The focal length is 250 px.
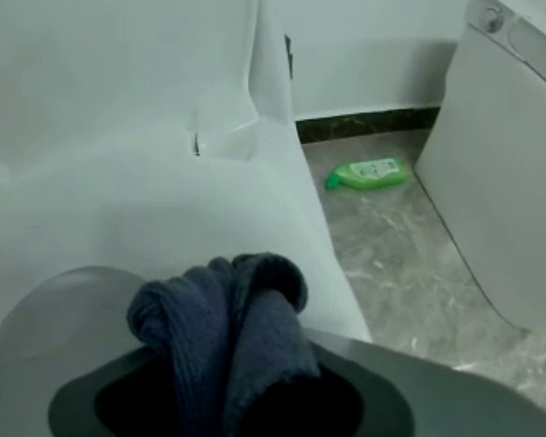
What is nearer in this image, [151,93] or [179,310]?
[179,310]

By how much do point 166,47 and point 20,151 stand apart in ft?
0.571

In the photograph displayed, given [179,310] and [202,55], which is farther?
[202,55]

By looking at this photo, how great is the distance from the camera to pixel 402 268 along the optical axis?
1.876 feet

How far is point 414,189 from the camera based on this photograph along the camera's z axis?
680 mm

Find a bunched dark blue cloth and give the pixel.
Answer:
[229, 351]

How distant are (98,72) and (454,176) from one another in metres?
0.703

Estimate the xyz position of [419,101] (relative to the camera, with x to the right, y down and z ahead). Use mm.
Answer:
(475, -359, 711)

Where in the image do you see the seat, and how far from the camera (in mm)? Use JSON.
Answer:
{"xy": [128, 209], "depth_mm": 155}

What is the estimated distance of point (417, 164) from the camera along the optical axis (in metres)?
0.686

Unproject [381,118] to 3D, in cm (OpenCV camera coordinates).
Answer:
(34.9, -30.9, 74.2)

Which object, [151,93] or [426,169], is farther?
[426,169]

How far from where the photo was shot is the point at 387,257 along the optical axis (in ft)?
1.924

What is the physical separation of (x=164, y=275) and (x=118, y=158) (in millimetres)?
100

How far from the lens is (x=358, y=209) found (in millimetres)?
650

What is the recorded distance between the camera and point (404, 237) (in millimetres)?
610

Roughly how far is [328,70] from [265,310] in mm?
639

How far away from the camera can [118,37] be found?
13.3 cm

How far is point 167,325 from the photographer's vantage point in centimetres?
7.7

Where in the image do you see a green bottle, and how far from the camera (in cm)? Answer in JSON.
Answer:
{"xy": [369, 171], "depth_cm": 66.8}
